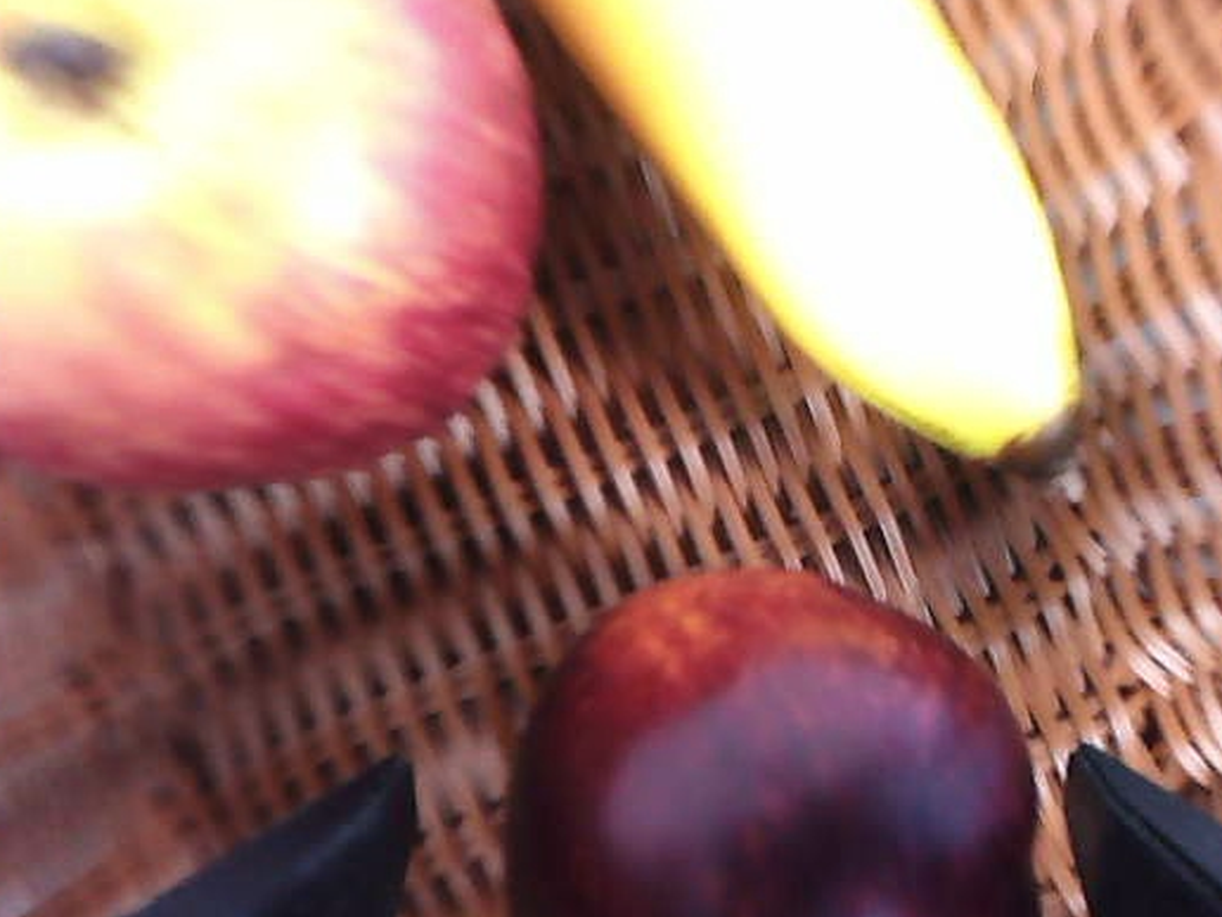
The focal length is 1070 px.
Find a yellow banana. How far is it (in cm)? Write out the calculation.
Location: (825, 190)
Edges: (722, 246), (969, 62)
Size in pixels = sqrt((969 - 722)^2 + (246 - 62)^2) = 308 px
Physical size: about 3.6 cm
Distance from the camera = focal length * physical size / size in pixels = 1070 * 3.6 / 308 = 12.5 cm
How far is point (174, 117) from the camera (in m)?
0.089
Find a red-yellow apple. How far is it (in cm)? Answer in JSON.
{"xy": [230, 216], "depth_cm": 9.1}
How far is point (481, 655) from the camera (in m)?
0.158
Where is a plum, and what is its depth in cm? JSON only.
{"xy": [775, 830], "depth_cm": 10.1}
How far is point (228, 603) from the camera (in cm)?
15.3
